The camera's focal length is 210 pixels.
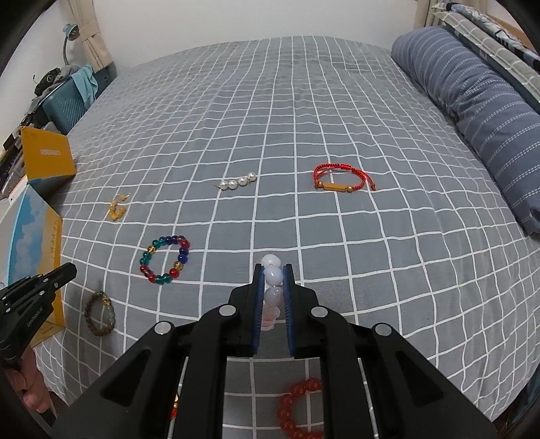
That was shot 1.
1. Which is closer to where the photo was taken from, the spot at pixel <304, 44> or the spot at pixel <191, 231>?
The spot at pixel <191, 231> is in front.
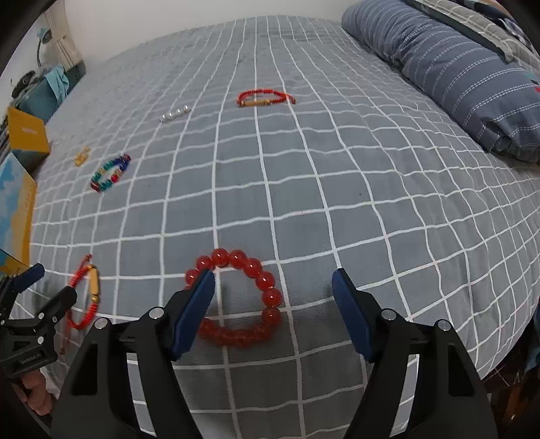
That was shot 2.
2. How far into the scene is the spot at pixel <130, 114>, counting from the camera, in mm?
293 mm from the camera.
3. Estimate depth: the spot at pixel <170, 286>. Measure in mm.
Roughly 142 mm.
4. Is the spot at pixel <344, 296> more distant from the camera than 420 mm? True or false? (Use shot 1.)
false
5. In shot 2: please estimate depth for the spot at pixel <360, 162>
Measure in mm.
About 202 mm.
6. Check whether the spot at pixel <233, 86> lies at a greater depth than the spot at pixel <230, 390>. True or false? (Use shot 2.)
true
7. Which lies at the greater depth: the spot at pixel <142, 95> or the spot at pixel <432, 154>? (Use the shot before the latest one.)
My answer is the spot at pixel <142, 95>.
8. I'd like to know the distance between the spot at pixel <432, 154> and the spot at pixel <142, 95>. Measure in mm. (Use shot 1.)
Approximately 913 mm.
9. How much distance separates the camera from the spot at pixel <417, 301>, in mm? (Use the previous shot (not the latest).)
Around 169 mm.
